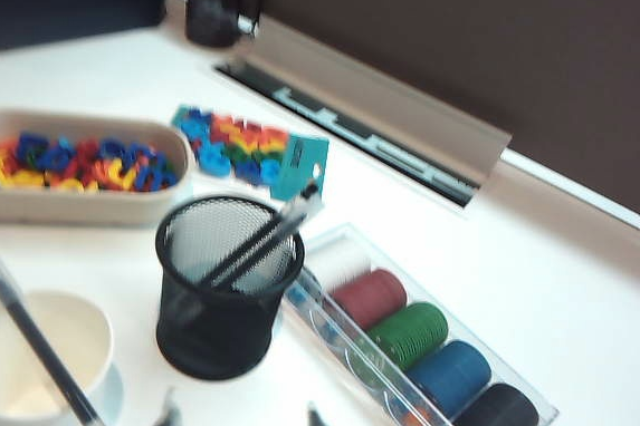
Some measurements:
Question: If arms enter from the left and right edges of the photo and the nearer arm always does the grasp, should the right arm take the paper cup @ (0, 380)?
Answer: No

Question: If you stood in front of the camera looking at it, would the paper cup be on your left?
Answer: No

